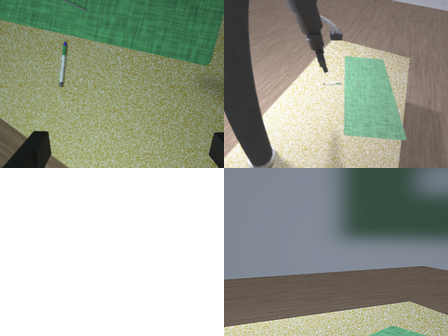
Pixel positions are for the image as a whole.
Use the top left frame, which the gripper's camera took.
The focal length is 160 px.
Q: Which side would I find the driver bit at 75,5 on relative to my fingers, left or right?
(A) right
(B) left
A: (B) left
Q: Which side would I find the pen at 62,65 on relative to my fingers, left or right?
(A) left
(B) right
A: (A) left
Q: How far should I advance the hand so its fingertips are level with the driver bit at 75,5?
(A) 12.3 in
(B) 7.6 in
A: (A) 12.3 in
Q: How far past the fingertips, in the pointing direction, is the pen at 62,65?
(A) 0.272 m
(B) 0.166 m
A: (A) 0.272 m
